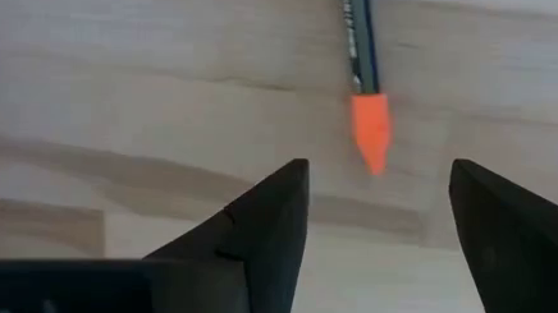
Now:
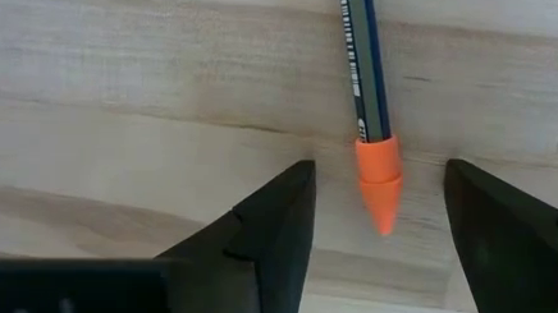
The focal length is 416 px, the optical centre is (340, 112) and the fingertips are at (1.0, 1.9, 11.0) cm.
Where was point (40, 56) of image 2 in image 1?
[73, 22]
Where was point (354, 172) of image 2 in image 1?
[349, 124]
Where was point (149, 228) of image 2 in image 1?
[165, 177]
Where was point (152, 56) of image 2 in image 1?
[173, 23]
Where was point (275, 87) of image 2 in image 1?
[281, 50]
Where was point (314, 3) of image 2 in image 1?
out of view
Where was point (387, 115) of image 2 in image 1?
[378, 74]
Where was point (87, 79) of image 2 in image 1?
[113, 43]
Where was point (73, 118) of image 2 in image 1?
[99, 77]
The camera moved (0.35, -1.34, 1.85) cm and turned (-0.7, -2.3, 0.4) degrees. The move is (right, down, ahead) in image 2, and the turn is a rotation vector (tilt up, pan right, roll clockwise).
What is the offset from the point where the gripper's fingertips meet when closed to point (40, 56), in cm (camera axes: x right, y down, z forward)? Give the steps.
In image 1: (73, 22)
Lens distortion: small
Without the rotation = (73, 22) rotated by (0.7, 2.3, -0.4) degrees = (95, 21)
Parallax in x = 95 − 40 = 55 px
Pixels from centre = 95 − 340 = -245 px
Depth = (focal length × move right − pixels from centre × move ahead) ÷ parallax = (416 × 0.35 − (-245) × 1.85) ÷ 55 = (145.6 − (-453.25)) ÷ 55 = 598.85 ÷ 55 = 10.9 cm
Right of the camera = (x − centre x) × depth ÷ focal length = (40 − 340) × 10.9 ÷ 416 = -7.9 cm
Down from the camera = (y − centre y) × depth ÷ focal length = (56 − 112) × 10.9 ÷ 416 = -1.5 cm
From the fingertips = (right, down, depth) − fingertips = (-7.9, -1.5, 10.9) − (1.0, 1.9, 11.0) = (-8.9, -3.4, -0.1) cm
Would the fingertips close on that exact spot? no
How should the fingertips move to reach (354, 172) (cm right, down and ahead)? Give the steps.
In image 1: (349, 124)
Lens distortion: small
Without the rotation = (349, 124) rotated by (0.7, 2.3, -0.4) degrees = (366, 119)
Parallax in y = 119 − 172 = -53 px
Pixels from centre = 119 − 112 = 7 px
Depth = (focal length × move down − pixels from centre × move ahead) ÷ parallax = (416 × (-1.34) − 7 × 1.85) ÷ (-53) = (-557.44 − 12.95) ÷ (-53) = -570.39 ÷ (-53) = 10.8 cm
Right of the camera = (x − centre x) × depth ÷ focal length = (354 − 340) × 10.8 ÷ 416 = 0.4 cm
Down from the camera = (y − centre y) × depth ÷ focal length = (172 − 112) × 10.8 ÷ 416 = 1.6 cm
From the fingertips = (right, down, depth) − fingertips = (0.4, 1.6, 10.8) − (1.0, 1.9, 11.0) = (-0.6, -0.3, -0.2) cm
Would the fingertips close on that exact spot? yes
